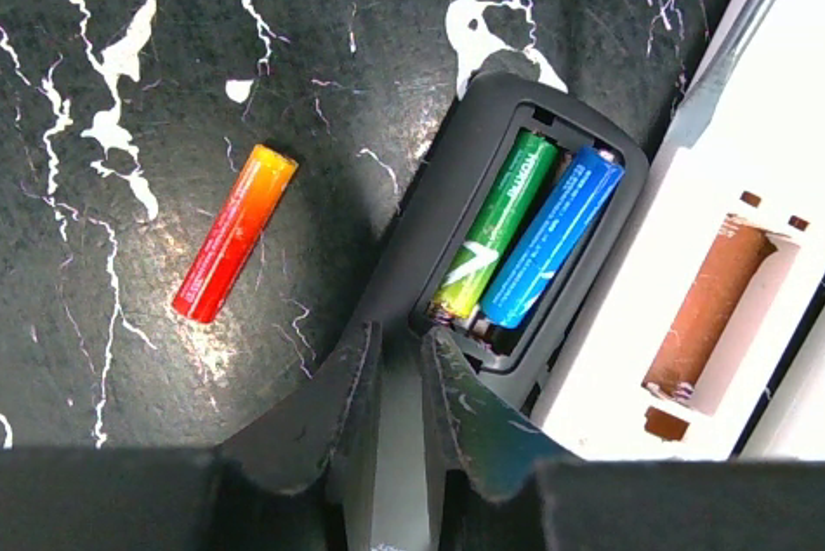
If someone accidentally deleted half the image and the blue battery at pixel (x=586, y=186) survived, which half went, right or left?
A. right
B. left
B.
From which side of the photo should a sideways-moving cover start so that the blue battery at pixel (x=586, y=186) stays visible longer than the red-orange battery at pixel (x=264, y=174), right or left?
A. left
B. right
A.
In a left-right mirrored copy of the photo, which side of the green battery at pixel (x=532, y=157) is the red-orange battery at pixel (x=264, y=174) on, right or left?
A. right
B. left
A.
